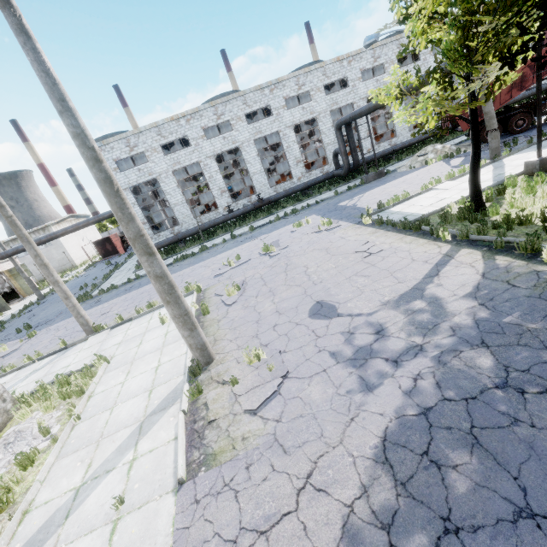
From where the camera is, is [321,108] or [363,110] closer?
[363,110]

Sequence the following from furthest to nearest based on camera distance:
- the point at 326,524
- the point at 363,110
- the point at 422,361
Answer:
the point at 363,110 → the point at 422,361 → the point at 326,524

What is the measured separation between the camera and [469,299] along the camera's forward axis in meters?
5.86

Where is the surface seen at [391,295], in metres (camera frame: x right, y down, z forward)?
(3.03, 0.56, 7.01)

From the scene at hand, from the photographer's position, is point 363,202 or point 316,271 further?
point 363,202

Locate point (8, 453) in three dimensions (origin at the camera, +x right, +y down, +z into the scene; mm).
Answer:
(-6476, 4404, 6695)

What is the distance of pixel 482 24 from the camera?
6195 mm

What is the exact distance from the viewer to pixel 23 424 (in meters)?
7.70

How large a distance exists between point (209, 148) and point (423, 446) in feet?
97.8

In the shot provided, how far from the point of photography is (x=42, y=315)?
20.7 meters

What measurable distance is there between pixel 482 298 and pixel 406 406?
125 inches

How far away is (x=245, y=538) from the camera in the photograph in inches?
135

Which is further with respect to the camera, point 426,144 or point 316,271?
point 426,144

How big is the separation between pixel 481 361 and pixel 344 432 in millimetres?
2511

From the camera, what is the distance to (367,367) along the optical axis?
5.18 metres

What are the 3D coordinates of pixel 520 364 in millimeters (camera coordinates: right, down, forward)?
(3785, 1392, 4184)

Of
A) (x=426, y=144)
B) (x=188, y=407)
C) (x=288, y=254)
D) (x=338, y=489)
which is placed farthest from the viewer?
(x=426, y=144)

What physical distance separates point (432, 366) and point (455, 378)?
384mm

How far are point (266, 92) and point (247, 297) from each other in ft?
85.5

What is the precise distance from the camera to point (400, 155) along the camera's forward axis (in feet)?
88.0

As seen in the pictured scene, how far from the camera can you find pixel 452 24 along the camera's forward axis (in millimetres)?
6781

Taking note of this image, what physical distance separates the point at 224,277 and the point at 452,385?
10.5 m

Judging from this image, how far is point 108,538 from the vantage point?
4.04 meters
